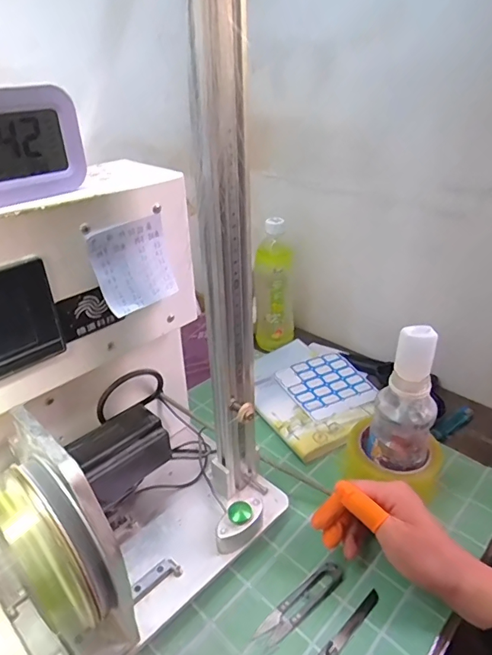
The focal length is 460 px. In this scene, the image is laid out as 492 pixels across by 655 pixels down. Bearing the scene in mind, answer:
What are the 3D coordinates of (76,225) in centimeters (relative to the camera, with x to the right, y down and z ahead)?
(-13.3, -8.0, 36.4)

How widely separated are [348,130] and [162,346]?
388mm

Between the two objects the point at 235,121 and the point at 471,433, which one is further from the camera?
the point at 471,433

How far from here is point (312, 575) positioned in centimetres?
44.2

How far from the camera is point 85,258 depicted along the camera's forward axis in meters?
0.376

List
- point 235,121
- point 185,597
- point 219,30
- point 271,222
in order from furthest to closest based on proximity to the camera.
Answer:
point 271,222, point 185,597, point 235,121, point 219,30

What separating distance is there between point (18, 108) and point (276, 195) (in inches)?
18.43

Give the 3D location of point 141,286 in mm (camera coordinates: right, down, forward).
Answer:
(-94, -37, 417)

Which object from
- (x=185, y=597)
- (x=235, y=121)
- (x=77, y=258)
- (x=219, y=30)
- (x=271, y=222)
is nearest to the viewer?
(x=219, y=30)

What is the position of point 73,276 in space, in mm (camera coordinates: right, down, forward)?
(-138, -41, 372)

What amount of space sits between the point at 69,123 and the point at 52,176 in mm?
42

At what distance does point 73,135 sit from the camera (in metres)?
0.358

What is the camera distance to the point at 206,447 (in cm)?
54.9

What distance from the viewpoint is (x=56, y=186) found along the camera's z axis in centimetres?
36.1

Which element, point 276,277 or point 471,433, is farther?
point 276,277

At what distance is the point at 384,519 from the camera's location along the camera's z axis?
0.406 metres

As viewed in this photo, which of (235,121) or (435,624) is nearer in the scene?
(235,121)

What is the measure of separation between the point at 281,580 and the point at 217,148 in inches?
15.38

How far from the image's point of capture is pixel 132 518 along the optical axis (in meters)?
0.484

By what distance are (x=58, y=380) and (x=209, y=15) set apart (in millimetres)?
304

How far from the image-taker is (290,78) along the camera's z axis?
0.674m

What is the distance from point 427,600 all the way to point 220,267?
35.0 centimetres

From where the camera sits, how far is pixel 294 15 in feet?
2.129
